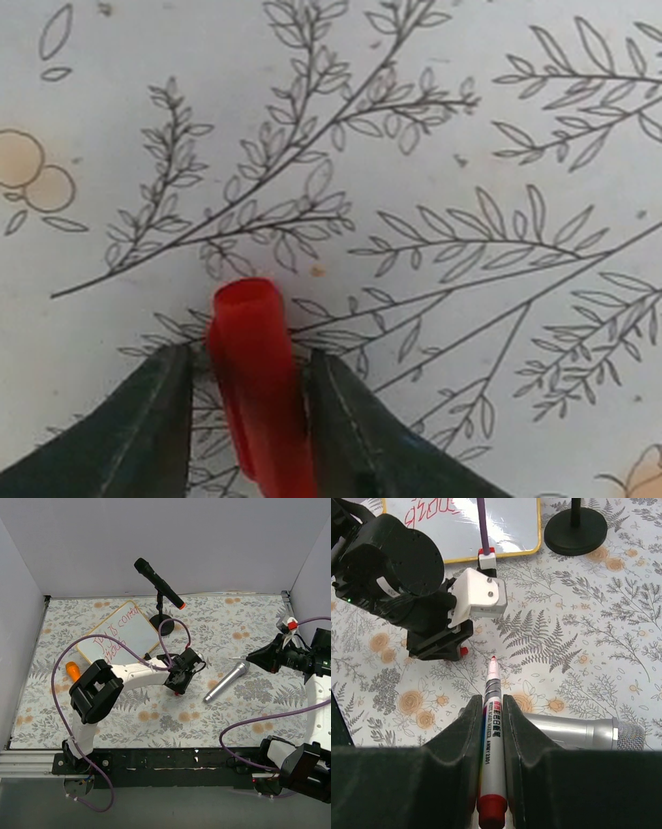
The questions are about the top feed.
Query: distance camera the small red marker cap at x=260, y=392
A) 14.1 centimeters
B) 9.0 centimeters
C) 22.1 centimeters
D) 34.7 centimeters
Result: A
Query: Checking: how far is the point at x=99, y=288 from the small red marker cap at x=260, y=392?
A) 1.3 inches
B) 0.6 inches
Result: A
